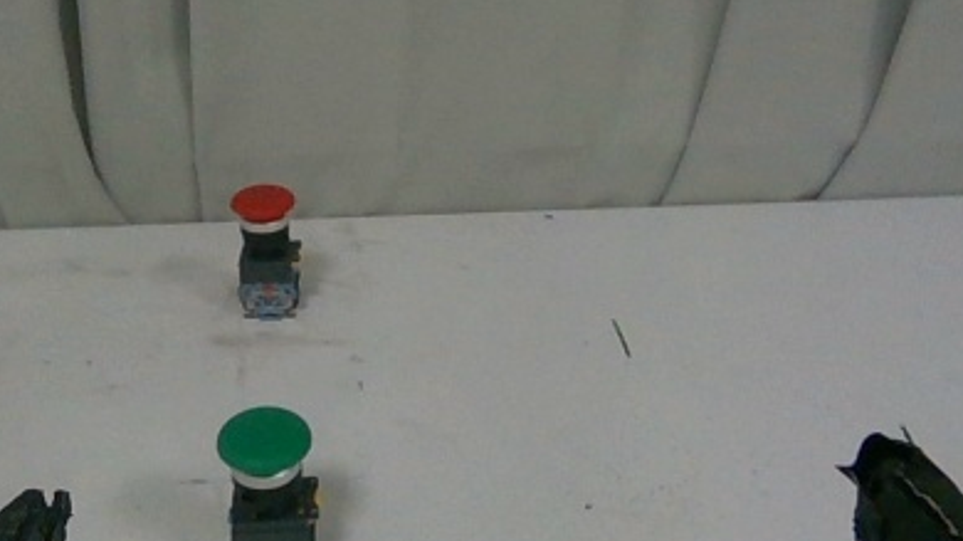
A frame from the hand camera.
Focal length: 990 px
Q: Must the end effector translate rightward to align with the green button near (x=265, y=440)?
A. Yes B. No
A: B.
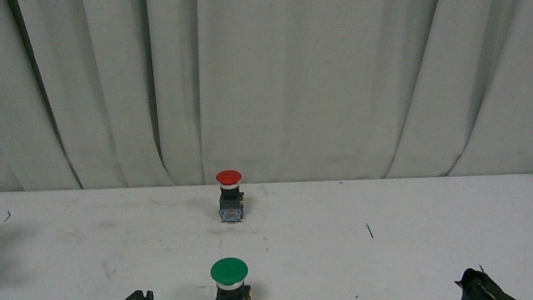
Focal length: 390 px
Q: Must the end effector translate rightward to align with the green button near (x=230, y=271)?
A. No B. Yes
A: A.
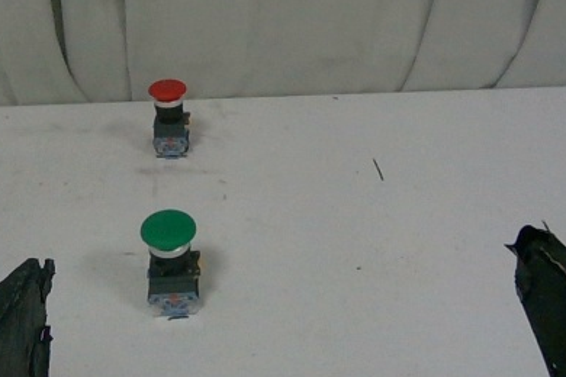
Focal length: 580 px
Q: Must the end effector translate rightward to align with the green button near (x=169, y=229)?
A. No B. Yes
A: A.
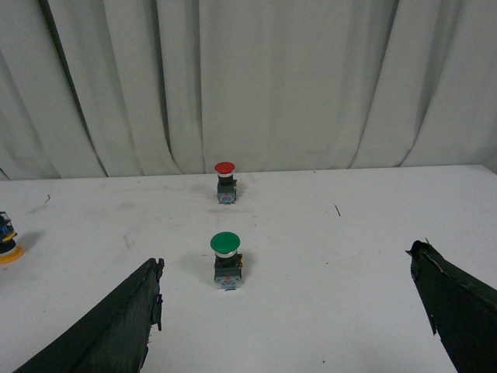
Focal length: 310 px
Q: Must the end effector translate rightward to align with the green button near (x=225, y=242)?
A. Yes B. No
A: B.
